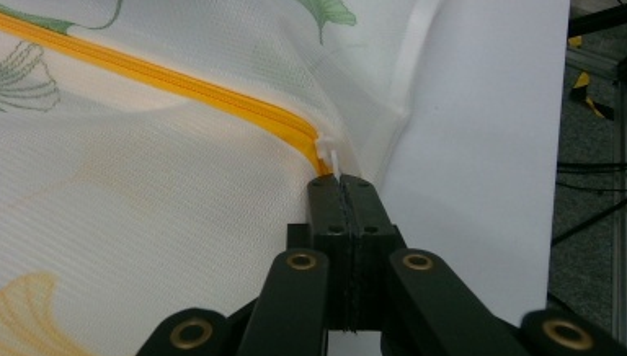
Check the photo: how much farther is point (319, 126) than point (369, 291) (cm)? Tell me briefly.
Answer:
Estimated 6.1 cm.
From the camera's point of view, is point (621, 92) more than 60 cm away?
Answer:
yes
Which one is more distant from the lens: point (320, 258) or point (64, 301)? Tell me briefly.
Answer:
Point (64, 301) is farther.
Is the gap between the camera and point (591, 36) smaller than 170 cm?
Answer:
yes
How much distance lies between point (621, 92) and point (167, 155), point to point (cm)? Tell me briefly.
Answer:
roughly 138.6 cm
